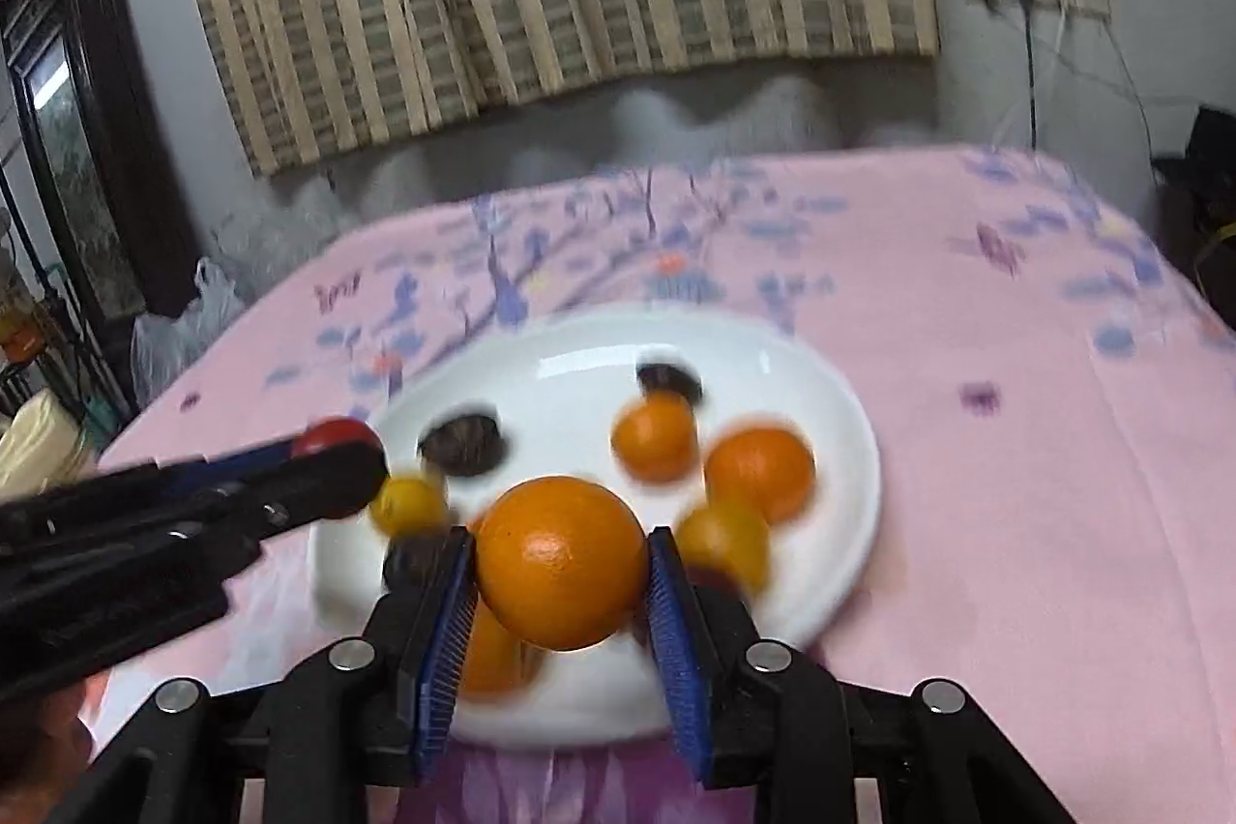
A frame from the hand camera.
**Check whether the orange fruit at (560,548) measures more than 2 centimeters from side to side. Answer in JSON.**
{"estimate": true}

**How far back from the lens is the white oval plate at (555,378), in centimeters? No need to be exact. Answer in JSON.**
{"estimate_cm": 35}

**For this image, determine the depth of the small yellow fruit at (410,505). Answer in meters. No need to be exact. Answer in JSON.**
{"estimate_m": 0.25}

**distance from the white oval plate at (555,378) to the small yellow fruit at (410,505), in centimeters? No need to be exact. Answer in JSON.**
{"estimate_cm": 13}

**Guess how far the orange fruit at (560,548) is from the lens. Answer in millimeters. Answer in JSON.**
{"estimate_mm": 102}

